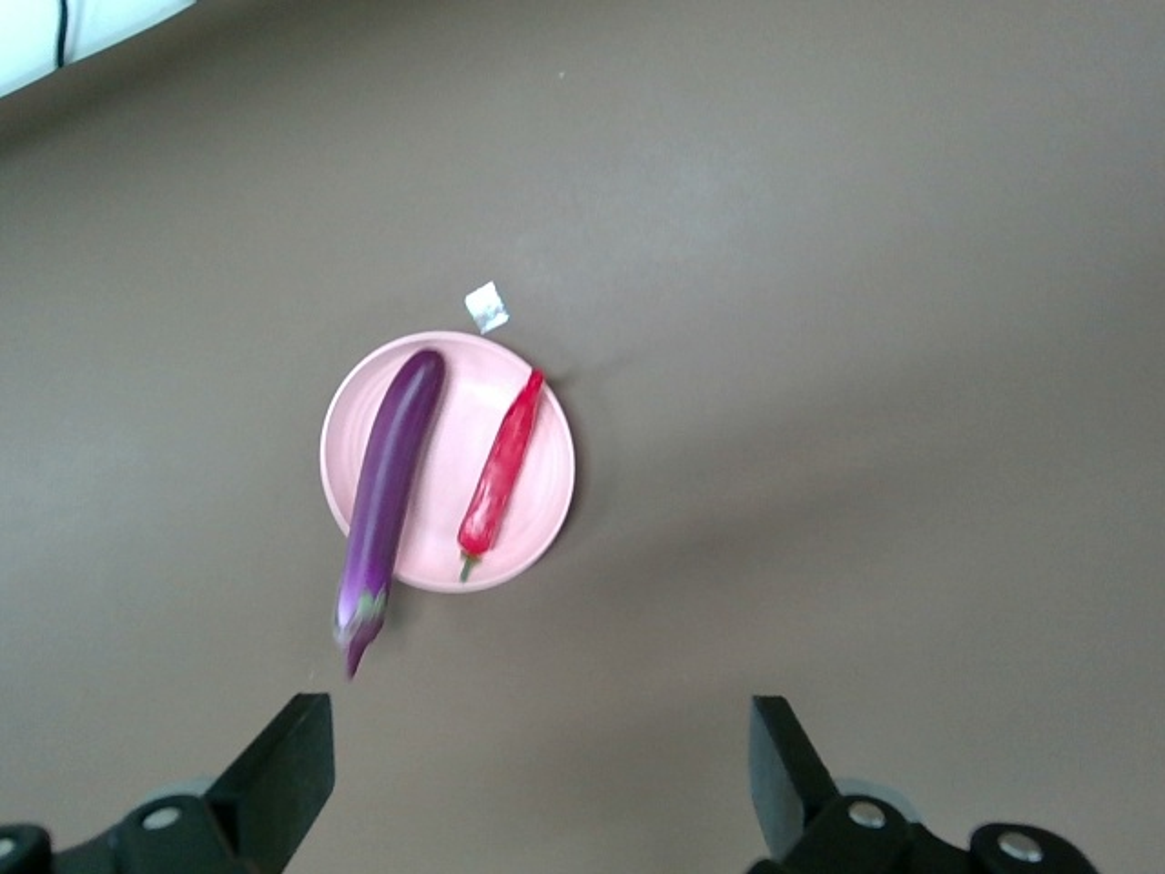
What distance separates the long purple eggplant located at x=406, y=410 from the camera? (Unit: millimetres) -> Approximately 510 mm.
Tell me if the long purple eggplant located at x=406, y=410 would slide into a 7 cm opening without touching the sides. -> yes
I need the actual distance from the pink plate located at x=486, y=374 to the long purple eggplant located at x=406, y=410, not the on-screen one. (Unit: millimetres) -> I get 65 mm.
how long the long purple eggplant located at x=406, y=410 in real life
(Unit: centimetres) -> Best guess, 22.9 cm.
